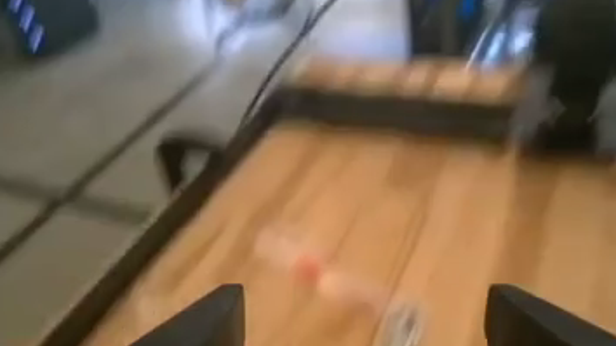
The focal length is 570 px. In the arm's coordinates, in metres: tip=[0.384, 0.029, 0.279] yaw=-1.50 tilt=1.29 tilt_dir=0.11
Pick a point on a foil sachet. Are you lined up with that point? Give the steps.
Foil sachet: at (397, 341)
Going straight down, the gripper lands: below the picture
Offset right in the picture ≈ 0.011 m
Offset up in the picture ≈ 0.228 m
Picture right, in the arm's axes = (cos(yaw), sin(yaw)) = (cos(-1.50), sin(-1.50)) = (0.071, -0.997)
Picture up, in the arm's axes = (-sin(yaw), cos(yaw)) = (0.997, 0.071)
Move = offset right × picture right + offset up × picture up = 0.011 × (0.071, -0.997) + 0.228 × (0.997, 0.071) = (0.228, 0.005) m
New position = tip + move = (0.384, 0.029) + (0.228, 0.005) = (0.612, 0.034) m
Distance to move = √(0.228² + 0.005²) = 0.228 m
Lined up (within 0.02 m)? 0.228 ≥ 0.02, so no
